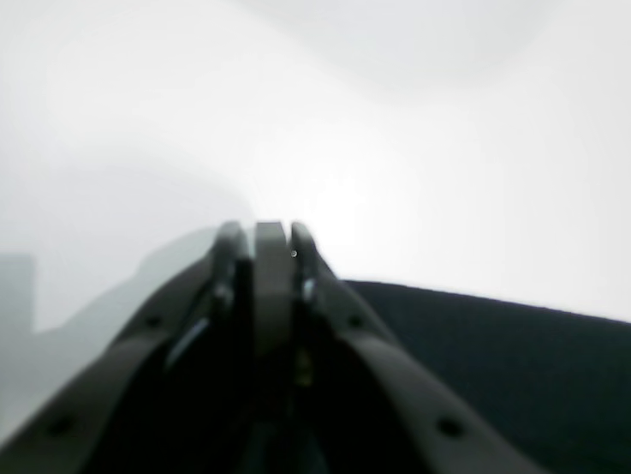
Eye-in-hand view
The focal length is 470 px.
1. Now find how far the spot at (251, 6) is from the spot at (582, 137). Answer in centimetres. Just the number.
10.0
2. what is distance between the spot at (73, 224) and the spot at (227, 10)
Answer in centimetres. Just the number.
6.8
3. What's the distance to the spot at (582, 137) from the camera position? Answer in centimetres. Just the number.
14.4
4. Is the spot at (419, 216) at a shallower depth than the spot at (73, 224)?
Nope.
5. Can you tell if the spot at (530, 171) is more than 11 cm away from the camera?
Yep.
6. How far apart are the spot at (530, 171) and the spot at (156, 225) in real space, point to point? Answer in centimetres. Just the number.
10.5
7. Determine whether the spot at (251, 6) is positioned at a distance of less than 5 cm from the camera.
Nope.
